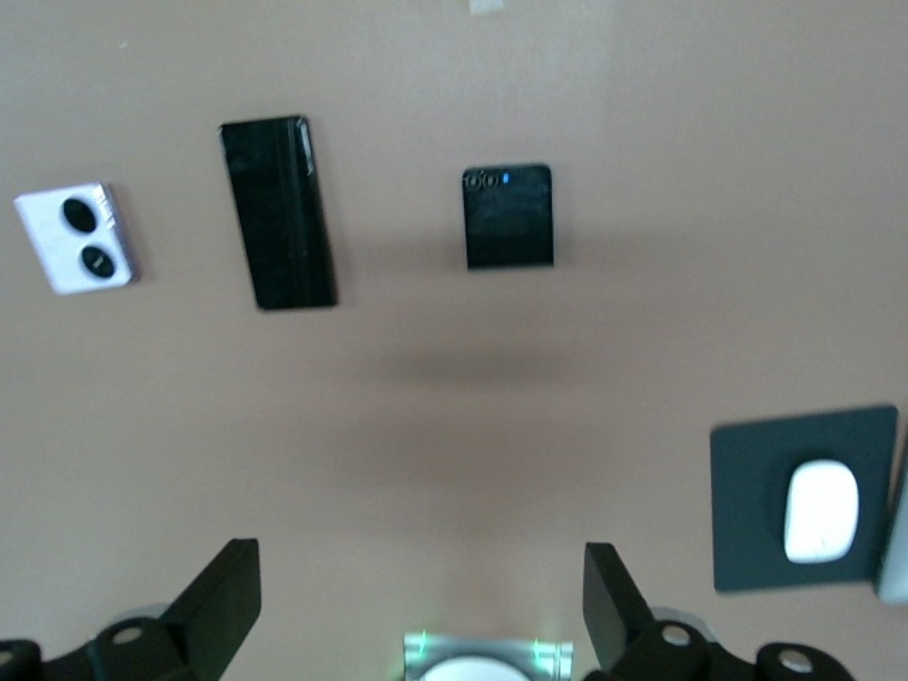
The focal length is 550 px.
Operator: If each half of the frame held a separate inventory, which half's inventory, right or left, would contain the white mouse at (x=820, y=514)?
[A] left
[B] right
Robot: B
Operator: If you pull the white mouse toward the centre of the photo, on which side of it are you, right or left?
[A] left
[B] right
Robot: A
